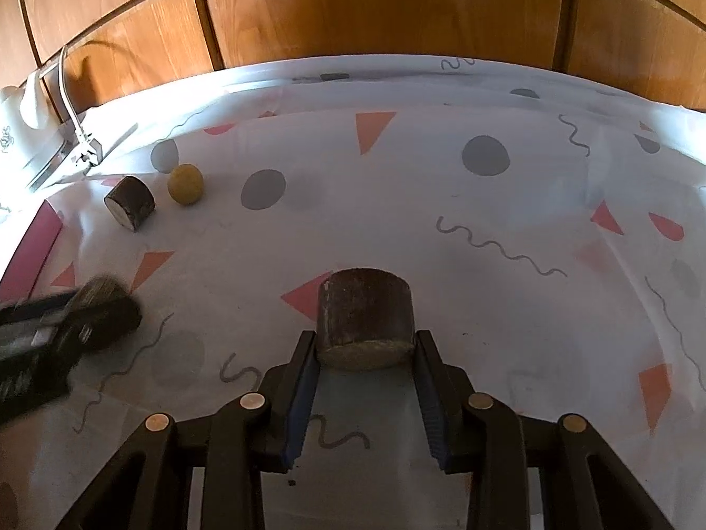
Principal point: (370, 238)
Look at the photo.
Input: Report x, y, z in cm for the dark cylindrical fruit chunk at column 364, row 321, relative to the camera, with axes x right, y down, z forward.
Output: (0.0, 2.4, 10.8)
